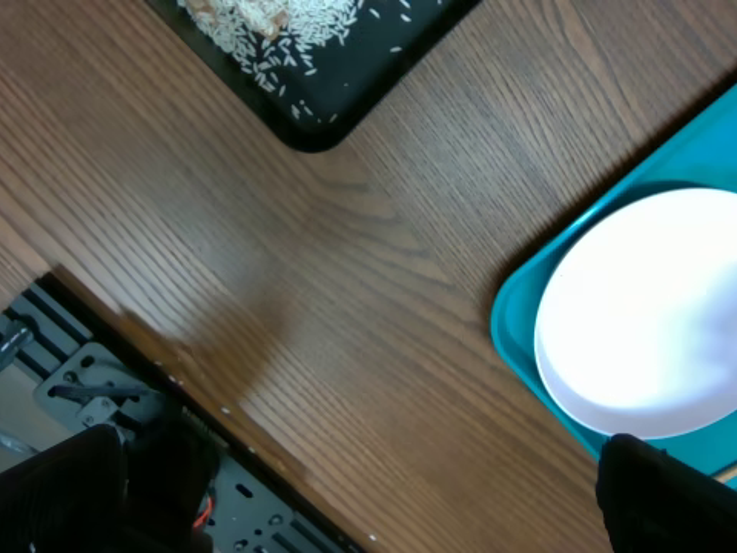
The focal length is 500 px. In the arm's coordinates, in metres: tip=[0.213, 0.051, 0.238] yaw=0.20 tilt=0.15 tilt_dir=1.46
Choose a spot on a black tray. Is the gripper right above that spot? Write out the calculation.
Black tray: pixel (360, 69)
Going straight down, the gripper lands at: (346, 212)
Error right in the picture ≈ 0.008 m
Error up in the picture ≈ 0.088 m
Picture right, in the arm's axes = (cos(yaw), sin(yaw)) = (cos(0.20), sin(0.20)) = (0.980, 0.199)
Picture up, in the arm's axes = (-sin(yaw), cos(yaw)) = (-0.199, 0.980)
Move = error right × picture right + error up × picture up = 0.008 × (0.980, 0.199) + 0.088 × (-0.199, 0.980) = (-0.010, 0.088) m
New position = tip + move = (0.213, 0.051) + (-0.010, 0.088) = (0.203, 0.139) m
Distance to move = √((-0.010)² + 0.088²) = 0.089 m
Lined up (within 0.02 m)? 0.089 ≥ 0.02, so no
